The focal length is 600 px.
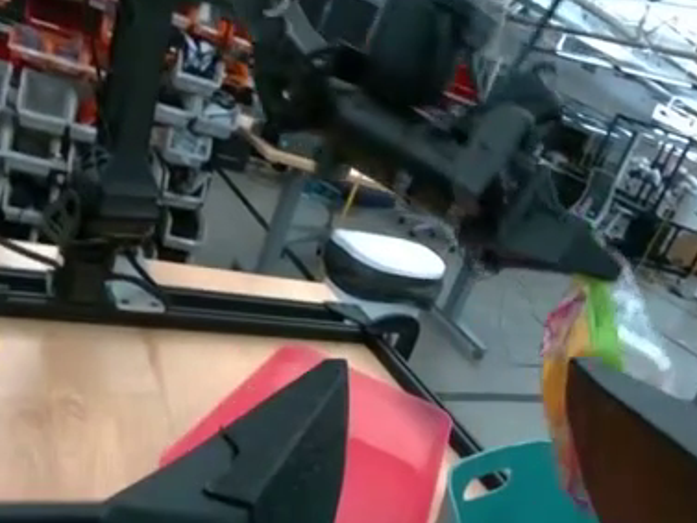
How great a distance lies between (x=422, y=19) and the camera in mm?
369

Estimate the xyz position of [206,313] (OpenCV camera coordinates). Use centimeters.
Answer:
(-16.6, 6.2, 72.3)

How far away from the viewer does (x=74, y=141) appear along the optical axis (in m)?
2.046

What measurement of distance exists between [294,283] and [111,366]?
1.184 feet

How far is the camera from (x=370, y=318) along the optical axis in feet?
2.784

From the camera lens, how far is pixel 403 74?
1.246 feet

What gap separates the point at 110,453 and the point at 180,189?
1859 millimetres

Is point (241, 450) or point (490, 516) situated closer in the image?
point (241, 450)

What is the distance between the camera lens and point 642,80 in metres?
5.131

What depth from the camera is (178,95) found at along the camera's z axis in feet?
7.021

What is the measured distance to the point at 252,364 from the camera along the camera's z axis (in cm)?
68.5

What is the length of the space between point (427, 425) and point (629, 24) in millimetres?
5554

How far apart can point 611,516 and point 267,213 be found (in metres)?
3.690

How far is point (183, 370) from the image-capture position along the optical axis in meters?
0.629

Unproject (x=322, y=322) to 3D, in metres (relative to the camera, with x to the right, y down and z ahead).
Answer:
(-0.033, 0.083, 0.810)

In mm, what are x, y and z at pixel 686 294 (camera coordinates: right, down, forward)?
(2968, 290, 4974)

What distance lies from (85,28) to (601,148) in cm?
456.1

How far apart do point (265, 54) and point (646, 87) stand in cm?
558.9

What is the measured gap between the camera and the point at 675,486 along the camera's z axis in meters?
0.068

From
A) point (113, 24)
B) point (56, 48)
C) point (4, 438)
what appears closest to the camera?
point (4, 438)

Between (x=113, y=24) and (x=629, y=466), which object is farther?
(x=113, y=24)

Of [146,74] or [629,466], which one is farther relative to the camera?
[146,74]

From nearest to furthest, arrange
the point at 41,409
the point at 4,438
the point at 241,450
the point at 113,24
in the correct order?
the point at 241,450 < the point at 4,438 < the point at 41,409 < the point at 113,24
